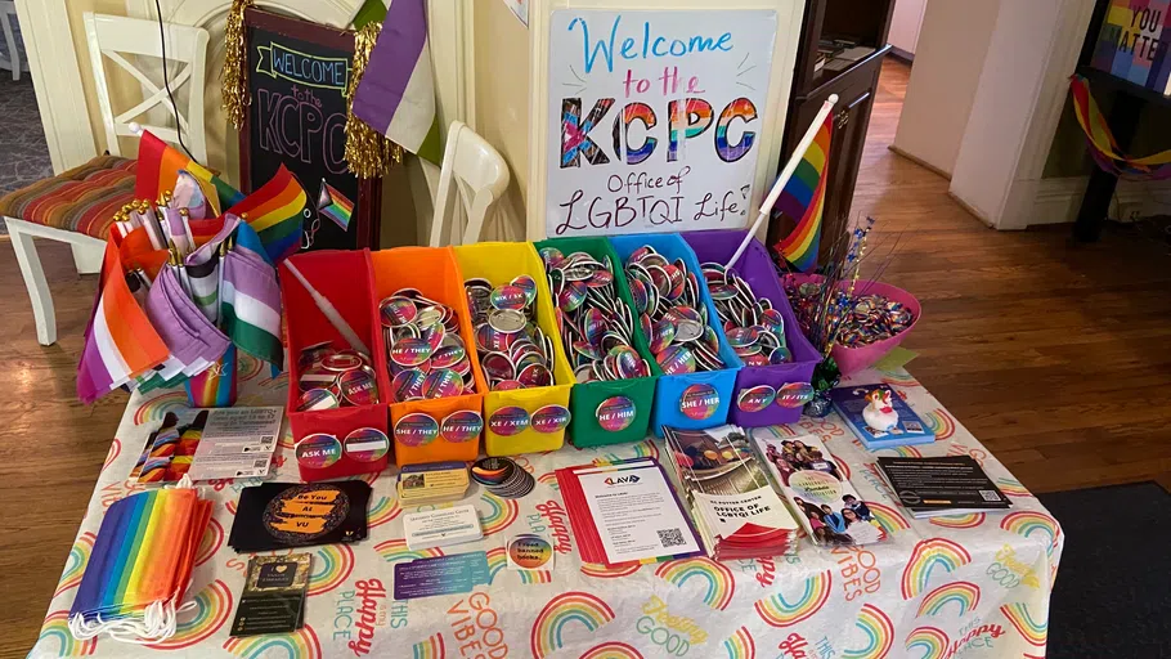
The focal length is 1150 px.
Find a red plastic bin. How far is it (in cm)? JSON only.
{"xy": [315, 330], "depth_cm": 153.9}
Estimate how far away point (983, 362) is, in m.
2.702
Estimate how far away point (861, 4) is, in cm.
274.1
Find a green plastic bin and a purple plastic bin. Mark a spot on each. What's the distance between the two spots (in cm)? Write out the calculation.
Green plastic bin: at (610, 389), depth ≈ 139.5 cm
Purple plastic bin: at (780, 301), depth ≈ 156.3 cm
Offset in the image plane ≈ 26.0 cm
Depth offset = 156.3 − 139.5 = 16.8 cm
Distance = √(offset in the image plane² + depth offset²) = √(26.0² + 16.8²) = 31.0 cm
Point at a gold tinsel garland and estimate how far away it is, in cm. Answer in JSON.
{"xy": [358, 131], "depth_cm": 235.6}
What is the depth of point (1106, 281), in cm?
316.2
